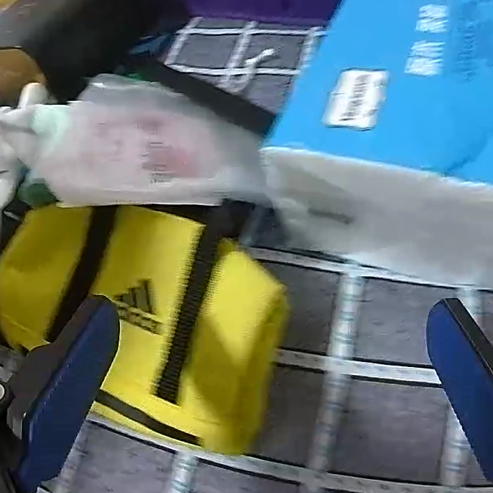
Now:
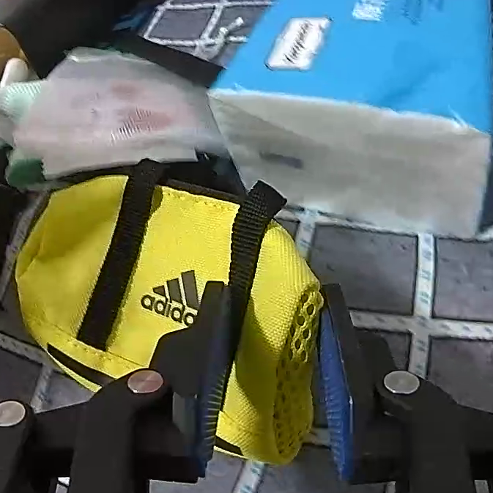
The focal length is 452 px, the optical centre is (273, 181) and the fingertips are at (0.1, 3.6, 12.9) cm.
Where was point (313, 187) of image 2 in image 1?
[361, 242]
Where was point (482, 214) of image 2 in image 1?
out of view
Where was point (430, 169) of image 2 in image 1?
[482, 232]
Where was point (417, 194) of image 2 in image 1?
[466, 253]
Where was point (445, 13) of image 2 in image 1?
out of view
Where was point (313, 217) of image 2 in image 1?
[358, 270]
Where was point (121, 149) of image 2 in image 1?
[146, 183]
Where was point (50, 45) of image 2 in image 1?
[63, 65]
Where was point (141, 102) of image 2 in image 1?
[168, 137]
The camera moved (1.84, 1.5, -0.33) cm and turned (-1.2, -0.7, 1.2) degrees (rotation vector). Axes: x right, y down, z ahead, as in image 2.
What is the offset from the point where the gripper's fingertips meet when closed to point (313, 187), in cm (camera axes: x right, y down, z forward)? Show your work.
In image 1: (361, 242)
Lens distortion: small
Without the rotation = (361, 242) rotated by (1.2, 0.7, -1.2) degrees = (368, 231)
Parallax in x = 368 − 313 = 55 px
Pixels from centre = 368 − 273 = 95 px
Depth = (focal length × move right − pixels from centre × move ahead) ÷ parallax = (452 × 1.84 − 95 × (-0.33)) ÷ 55 = (831.68 − (-31.35)) ÷ 55 = 863.03 ÷ 55 = 15.7 cm
Right of the camera = (x − centre x) × depth ÷ focal length = (313 − 273) × 15.7 ÷ 452 = 1.4 cm
Down from the camera = (y − centre y) × depth ÷ focal length = (187 − 181) × 15.7 ÷ 452 = 0.2 cm
Offset = (right, down, depth) − fingertips = (1.4, 0.2, 15.7) − (0.1, 3.6, 12.9) = (1.3, -3.4, 2.8) cm
Would the fingertips close on that exact spot? no
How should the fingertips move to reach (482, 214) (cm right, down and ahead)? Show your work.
In image 1: out of view, so can't triangulate
Estimated depth ≈ 13.8 cm
Right of the camera ≈ 6.9 cm
Down from the camera ≈ 1.1 cm
Offset = (right, down, depth) − fingertips = (6.9, 1.1, 13.8) − (0.1, 3.6, 12.9) = (6.8, -2.5, 0.9) cm
Would the fingertips close on that exact spot? no
